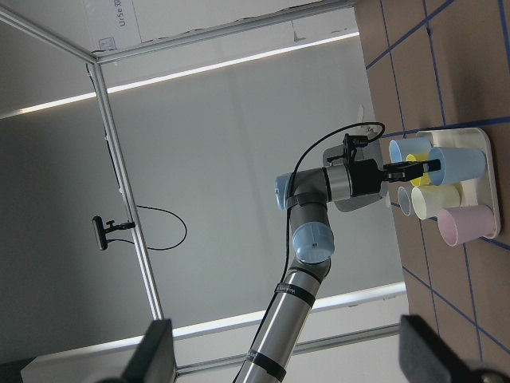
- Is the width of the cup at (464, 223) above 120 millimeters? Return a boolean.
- false
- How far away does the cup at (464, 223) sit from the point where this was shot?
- 70.5 centimeters
